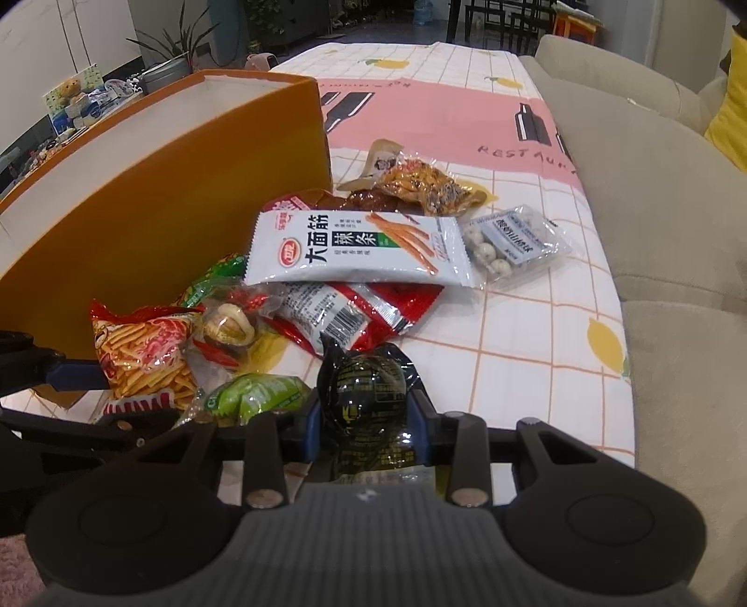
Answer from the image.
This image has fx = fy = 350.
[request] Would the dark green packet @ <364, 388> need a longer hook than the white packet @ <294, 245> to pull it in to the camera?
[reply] No.
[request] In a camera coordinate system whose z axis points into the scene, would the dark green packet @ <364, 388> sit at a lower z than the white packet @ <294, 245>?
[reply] Yes.
